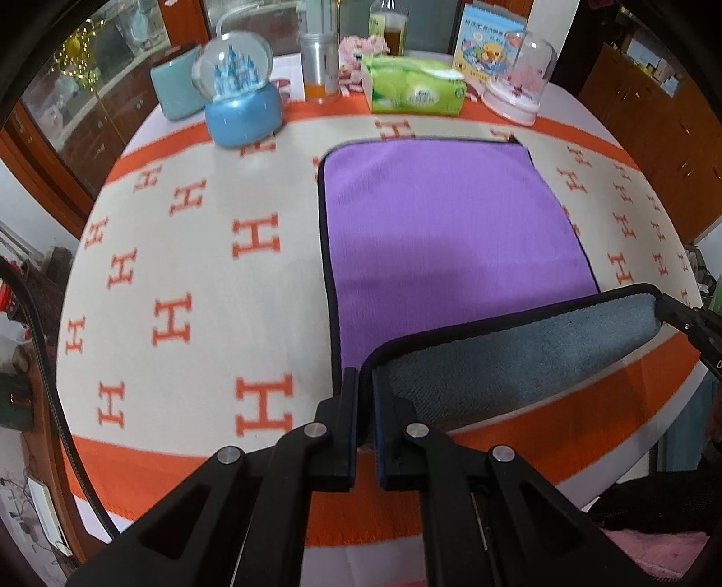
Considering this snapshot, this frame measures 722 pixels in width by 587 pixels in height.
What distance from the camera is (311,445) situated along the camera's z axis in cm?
6.9

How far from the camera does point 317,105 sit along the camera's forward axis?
1.064 feet

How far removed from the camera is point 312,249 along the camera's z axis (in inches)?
9.30

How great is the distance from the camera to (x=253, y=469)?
62 mm

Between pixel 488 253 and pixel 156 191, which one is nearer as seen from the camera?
pixel 488 253

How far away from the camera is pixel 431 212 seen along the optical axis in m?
0.247

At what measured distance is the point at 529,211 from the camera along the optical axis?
25.7 cm

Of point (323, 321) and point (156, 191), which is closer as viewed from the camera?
point (323, 321)

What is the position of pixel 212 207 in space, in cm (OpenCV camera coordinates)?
(-15.6, -10.4, 25.4)

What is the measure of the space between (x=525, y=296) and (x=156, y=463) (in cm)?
36.3

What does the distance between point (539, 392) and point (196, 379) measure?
0.247 metres

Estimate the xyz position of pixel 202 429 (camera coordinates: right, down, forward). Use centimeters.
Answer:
(-12.5, 9.8, 18.0)

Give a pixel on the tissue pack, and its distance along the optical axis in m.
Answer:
(413,90), 0.279 m

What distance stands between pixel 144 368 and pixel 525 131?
0.599 m

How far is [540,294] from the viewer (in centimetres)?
22.2

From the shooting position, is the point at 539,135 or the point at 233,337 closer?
the point at 233,337

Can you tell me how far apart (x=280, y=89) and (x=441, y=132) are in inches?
11.20

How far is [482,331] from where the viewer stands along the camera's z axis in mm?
131
